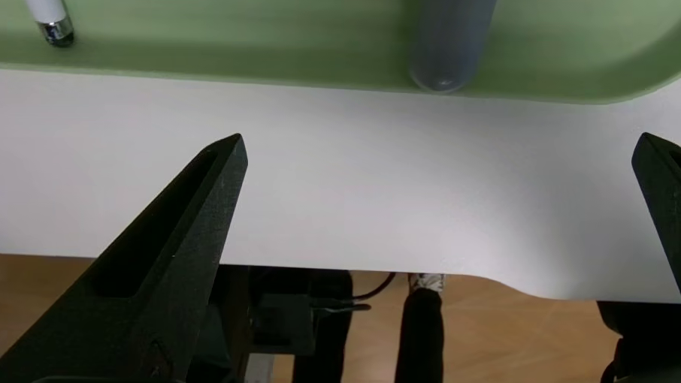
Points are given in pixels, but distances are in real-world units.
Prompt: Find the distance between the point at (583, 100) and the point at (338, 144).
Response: 9.6 cm or so.

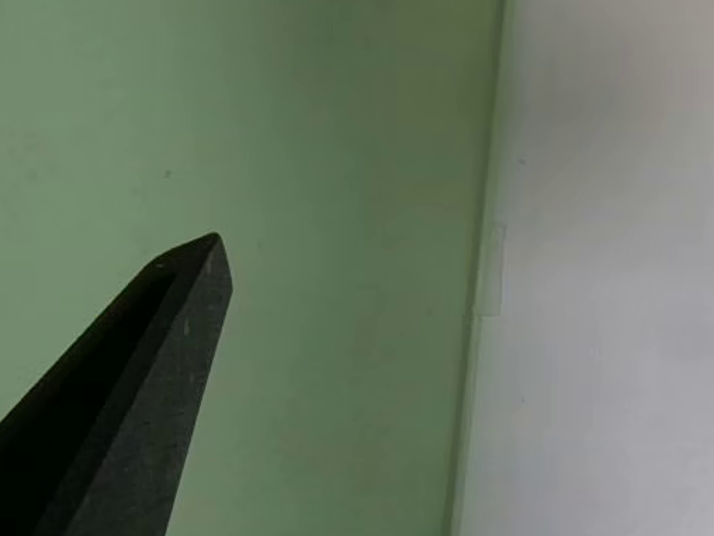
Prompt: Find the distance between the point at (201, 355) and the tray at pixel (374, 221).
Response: 19.9 cm or so.

